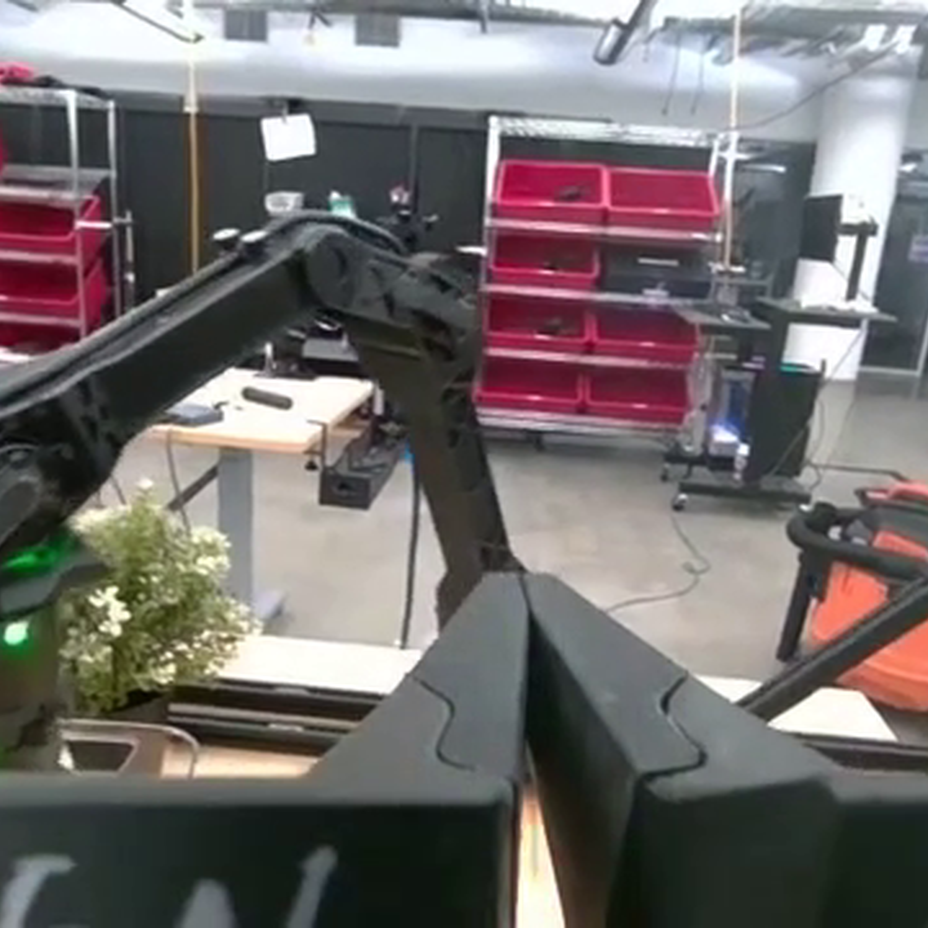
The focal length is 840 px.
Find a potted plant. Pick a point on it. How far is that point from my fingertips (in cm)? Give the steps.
Where the fingertips would meet: pixel (525, 617), depth ≈ 11.0 cm
Potted plant: pixel (158, 627), depth ≈ 57.1 cm
Forward = object depth - fingertip depth = 57.1 - 11.0 = 46.1 cm
Right of the fingertips ≈ -20.8 cm
Down from the fingertips ≈ 8.8 cm
Total distance = √(forward² + right² + down²) = √(46.1² + (-20.8)² + 8.8²) = 51.3 cm
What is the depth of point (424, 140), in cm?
466.5
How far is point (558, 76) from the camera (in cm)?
472.8
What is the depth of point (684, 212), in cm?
428.2
